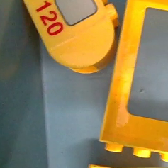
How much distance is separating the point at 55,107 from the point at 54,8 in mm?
62

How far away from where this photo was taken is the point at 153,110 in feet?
0.567

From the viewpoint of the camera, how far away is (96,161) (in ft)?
0.582

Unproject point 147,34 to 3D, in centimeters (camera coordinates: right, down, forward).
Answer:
(4.1, -3.2, 17.6)

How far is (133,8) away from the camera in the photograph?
0.559 ft

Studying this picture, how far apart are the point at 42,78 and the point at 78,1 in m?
0.058

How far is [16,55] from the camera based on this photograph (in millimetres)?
155

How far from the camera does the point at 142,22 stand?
176 mm

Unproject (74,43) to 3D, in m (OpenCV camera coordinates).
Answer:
(-0.004, -0.022, 0.153)

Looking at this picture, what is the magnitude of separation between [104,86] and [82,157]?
0.158ft

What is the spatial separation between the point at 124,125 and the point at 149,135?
1.7cm

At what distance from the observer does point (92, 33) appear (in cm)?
15.2

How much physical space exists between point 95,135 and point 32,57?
62mm

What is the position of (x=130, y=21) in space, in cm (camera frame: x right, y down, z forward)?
(2.9, -3.8, 17.0)

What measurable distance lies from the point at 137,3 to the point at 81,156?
10.3 centimetres

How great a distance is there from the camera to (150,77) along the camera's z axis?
17.4 centimetres

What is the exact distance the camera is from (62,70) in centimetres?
18.4

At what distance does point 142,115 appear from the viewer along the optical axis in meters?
0.174
